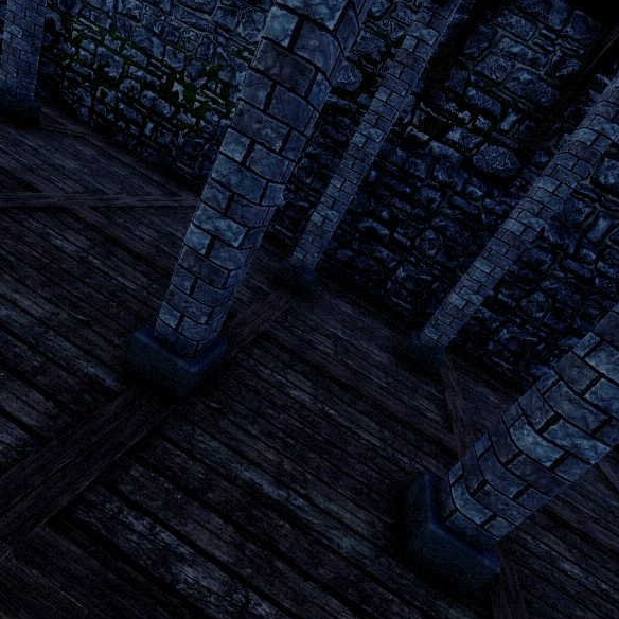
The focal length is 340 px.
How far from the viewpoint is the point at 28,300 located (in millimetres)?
2722

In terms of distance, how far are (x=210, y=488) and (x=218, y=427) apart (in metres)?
0.49

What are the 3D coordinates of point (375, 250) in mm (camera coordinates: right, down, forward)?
(1388, -1236, 7172)

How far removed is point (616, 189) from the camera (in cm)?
618

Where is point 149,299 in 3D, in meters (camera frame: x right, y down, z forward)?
(-1.68, -0.10, 3.54)

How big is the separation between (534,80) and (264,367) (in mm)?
6984

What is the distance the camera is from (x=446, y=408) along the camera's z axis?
4.76m

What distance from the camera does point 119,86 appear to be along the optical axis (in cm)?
808

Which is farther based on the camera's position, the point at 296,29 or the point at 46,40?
the point at 46,40

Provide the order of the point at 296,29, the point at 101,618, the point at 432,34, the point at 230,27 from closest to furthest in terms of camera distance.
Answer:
the point at 101,618
the point at 296,29
the point at 432,34
the point at 230,27

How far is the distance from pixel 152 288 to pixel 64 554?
266cm

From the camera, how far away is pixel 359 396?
393 cm

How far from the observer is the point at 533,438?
2.00 meters

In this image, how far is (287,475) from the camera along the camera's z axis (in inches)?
99.3

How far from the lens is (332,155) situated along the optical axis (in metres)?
7.09

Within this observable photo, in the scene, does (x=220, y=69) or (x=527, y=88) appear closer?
(x=527, y=88)

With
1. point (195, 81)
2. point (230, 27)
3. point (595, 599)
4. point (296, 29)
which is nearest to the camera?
point (296, 29)

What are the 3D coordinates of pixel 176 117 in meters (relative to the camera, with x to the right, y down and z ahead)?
(-3.13, -4.51, 7.95)

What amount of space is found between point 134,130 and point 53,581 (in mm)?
9406

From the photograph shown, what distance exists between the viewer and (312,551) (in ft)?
6.97

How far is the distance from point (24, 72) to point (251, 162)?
6975 mm

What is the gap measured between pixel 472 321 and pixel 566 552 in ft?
14.1

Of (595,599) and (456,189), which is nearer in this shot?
(595,599)
